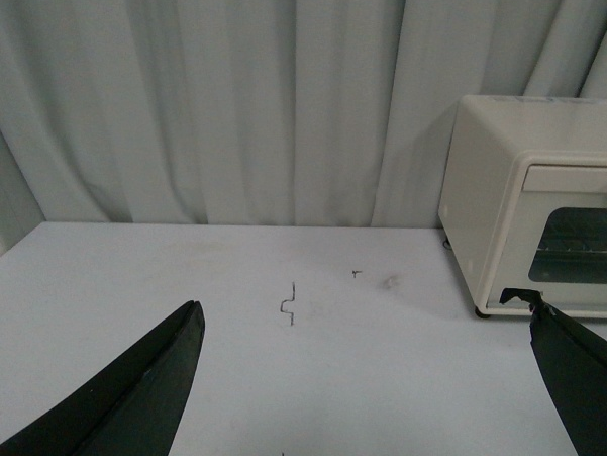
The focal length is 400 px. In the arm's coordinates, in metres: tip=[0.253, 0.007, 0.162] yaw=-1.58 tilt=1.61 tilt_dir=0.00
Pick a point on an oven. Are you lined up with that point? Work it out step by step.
Oven: at (545, 204)
Spot straight below the gripper: below the image
Gap right in the image ≈ 0.192 m
Gap up in the image ≈ 0.242 m
Image right, in the arm's axes = (cos(yaw), sin(yaw)) = (cos(-1.58), sin(-1.58)) = (-0.009, -1.000)
Image up, in the arm's axes = (-sin(yaw), cos(yaw)) = (1.000, -0.009)
Move = gap right · image right + gap up · image up = 0.192 · (-0.009, -1.000) + 0.242 · (1.000, -0.009) = (0.240, -0.194) m
New position = tip + move = (0.253, 0.007) + (0.240, -0.194) = (0.493, -0.187) m
Length of the move = √(0.240² + (-0.194)²) = 0.309 m
Lined up (within 0.02 m)? 0.309 ≥ 0.02, so no
